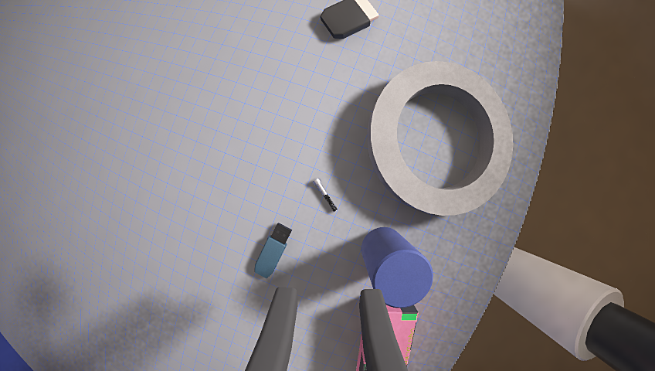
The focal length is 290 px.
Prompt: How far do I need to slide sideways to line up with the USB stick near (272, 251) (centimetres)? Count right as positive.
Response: -4.3

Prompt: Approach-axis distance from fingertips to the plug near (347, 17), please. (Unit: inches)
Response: 5.8

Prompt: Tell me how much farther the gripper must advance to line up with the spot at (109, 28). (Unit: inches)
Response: 6.7

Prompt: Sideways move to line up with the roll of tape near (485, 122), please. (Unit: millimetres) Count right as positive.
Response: 119

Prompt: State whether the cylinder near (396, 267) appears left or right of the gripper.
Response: right

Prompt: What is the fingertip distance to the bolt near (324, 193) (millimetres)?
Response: 104

